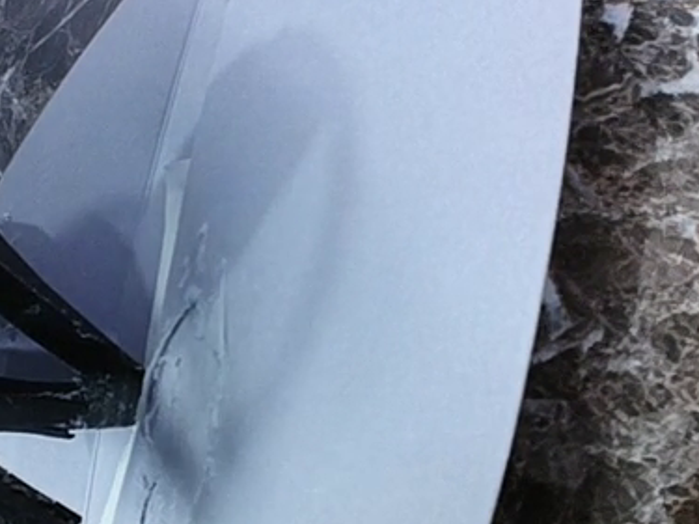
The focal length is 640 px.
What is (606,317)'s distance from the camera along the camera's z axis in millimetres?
89

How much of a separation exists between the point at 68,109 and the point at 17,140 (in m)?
0.033

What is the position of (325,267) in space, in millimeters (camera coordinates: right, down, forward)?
(-4, 1, 113)

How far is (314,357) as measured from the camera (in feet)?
0.361

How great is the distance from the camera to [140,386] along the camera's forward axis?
13.5 cm

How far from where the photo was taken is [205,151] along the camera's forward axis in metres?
0.143

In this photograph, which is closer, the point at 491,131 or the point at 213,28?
the point at 491,131

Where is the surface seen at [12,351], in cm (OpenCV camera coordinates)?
(-8.9, 2.2, 15.1)

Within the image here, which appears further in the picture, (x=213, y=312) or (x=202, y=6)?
(x=202, y=6)

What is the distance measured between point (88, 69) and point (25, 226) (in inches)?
2.15

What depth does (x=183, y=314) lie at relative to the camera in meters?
0.133

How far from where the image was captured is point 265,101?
0.134 meters

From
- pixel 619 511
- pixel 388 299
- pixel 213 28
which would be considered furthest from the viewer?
pixel 213 28

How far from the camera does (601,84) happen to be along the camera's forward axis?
3.81 inches

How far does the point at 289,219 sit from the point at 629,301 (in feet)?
0.209

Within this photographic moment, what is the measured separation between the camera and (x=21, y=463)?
0.163m

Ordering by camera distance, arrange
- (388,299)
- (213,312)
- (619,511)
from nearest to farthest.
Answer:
(619,511) → (388,299) → (213,312)

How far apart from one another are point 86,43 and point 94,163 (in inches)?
2.00

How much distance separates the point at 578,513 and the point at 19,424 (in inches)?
4.79

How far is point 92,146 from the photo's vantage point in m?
0.175

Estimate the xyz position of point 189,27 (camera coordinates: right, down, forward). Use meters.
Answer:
(-0.042, -0.064, 0.160)

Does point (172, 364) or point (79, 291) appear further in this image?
point (79, 291)

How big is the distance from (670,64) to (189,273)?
0.337ft
